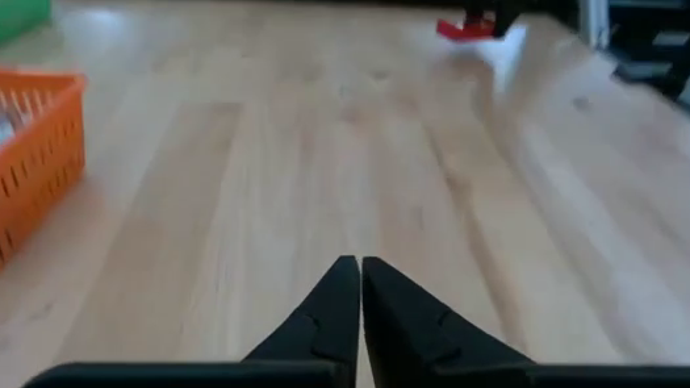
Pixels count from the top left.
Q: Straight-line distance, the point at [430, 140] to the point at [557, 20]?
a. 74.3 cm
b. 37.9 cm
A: b
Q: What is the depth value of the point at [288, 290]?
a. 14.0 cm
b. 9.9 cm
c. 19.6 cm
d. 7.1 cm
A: c
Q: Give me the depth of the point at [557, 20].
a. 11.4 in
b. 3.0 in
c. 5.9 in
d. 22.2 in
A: d
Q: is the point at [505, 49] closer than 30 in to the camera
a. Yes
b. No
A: a
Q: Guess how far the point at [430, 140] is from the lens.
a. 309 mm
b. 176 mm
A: a
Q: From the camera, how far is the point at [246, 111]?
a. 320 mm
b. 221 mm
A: a
